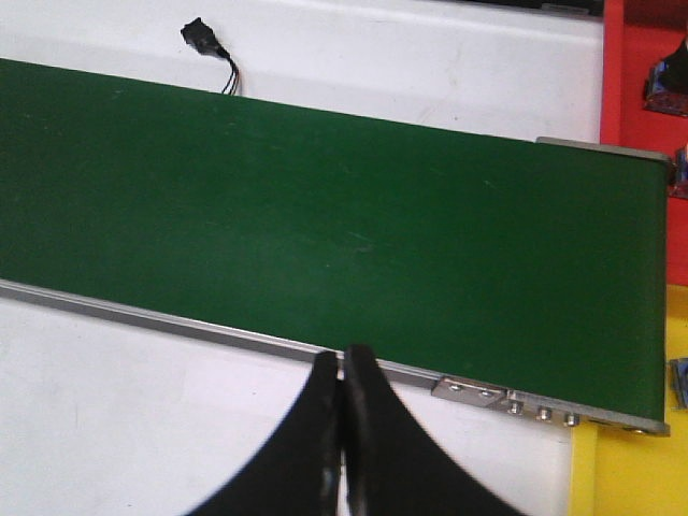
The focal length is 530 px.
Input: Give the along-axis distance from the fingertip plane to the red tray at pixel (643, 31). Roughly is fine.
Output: approx. 37 centimeters
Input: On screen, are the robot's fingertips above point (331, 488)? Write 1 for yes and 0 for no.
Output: 1
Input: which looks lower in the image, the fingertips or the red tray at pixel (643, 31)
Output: the fingertips
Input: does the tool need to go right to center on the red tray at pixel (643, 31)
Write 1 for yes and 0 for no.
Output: 1
